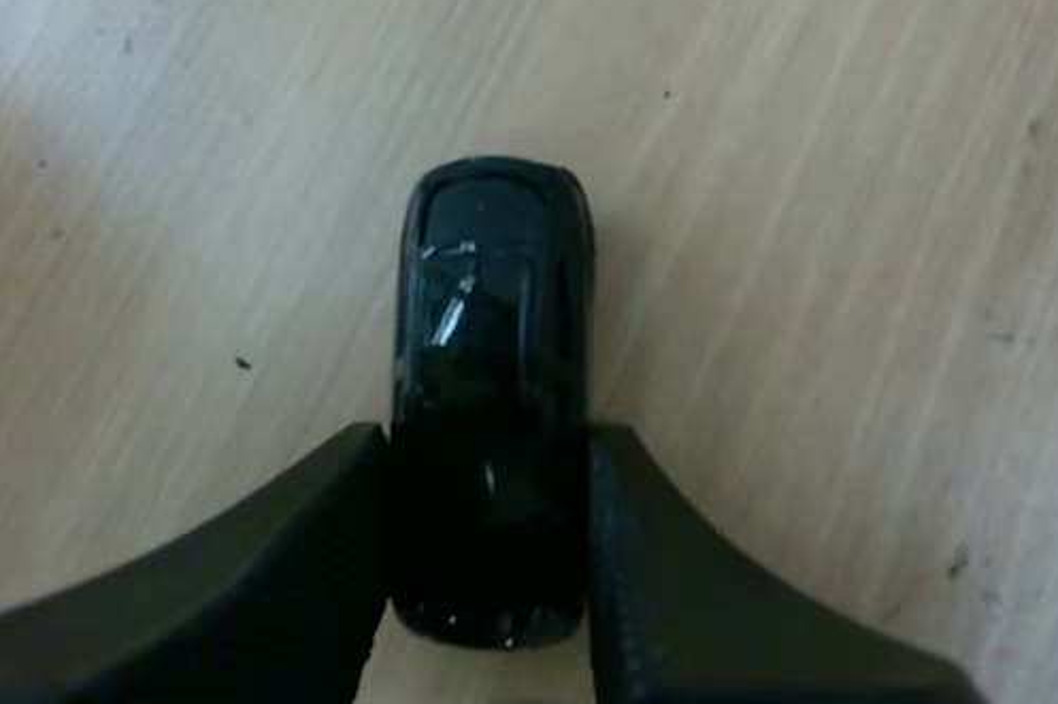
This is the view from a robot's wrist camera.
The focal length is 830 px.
What's the biggest dimension of the black toy car? Round it.

7 cm

Planning a pinch grasp: is the black toy car narrower than the 4.4 cm finger gap? Return a boolean.

true

Camera distance of the black toy car? Round it.

11 cm

